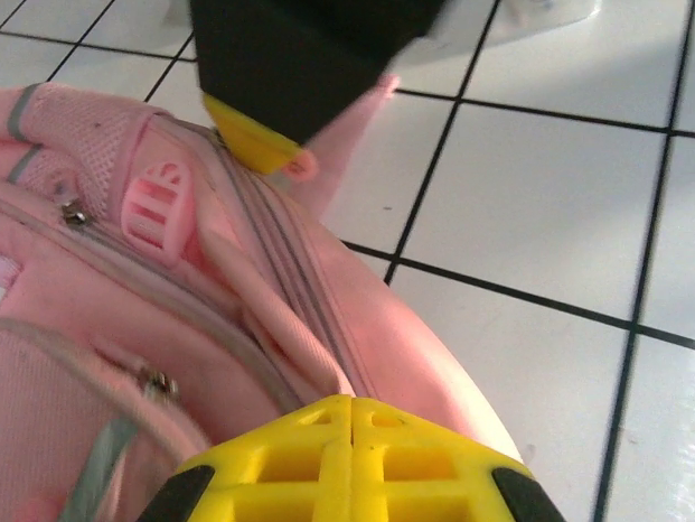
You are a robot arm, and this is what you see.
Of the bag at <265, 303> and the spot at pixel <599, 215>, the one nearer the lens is the bag at <265, 303>.
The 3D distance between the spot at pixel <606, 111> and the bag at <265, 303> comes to 19.4 centimeters.
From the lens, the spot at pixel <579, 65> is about 23.4 centimeters away.
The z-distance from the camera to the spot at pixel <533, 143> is 21.9 centimeters.
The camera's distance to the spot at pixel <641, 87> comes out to 22.0 centimeters.
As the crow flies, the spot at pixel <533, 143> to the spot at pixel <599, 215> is 4.8 centimeters.
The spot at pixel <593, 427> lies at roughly 16.3 centimeters from the camera.
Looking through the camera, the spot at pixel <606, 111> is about 21.9 centimeters away.
